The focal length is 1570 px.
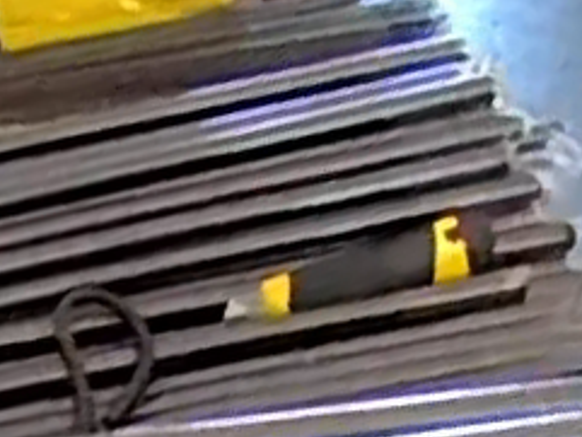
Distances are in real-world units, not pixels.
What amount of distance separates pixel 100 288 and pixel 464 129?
0.822 feet

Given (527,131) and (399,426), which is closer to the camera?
(399,426)

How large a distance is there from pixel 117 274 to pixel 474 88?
25.7 cm

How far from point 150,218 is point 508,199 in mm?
215

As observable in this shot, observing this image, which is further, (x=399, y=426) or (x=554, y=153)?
(x=554, y=153)

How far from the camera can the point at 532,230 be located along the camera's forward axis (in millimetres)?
933

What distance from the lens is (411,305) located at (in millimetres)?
885

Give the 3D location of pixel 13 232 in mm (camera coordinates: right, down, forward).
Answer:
(-166, 9, 930)

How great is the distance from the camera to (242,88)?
3.384 feet

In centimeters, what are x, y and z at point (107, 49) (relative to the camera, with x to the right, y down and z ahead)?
(-14.5, -13.4, 123.5)

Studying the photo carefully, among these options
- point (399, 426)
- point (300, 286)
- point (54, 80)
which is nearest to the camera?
point (399, 426)

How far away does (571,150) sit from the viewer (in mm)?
968

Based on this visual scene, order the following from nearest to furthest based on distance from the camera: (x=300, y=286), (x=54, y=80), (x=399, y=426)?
(x=399, y=426), (x=300, y=286), (x=54, y=80)

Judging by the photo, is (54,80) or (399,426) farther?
(54,80)

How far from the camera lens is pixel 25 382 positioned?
0.839 meters

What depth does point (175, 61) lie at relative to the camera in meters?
1.231

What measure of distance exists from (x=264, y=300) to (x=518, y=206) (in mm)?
171

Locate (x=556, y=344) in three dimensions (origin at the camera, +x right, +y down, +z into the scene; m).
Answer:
(0.145, 0.069, 0.868)

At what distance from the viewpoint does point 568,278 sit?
90.1cm

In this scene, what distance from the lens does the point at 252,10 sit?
4.165ft

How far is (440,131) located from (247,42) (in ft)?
0.954

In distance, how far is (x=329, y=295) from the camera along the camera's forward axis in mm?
888

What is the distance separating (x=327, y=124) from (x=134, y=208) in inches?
5.23
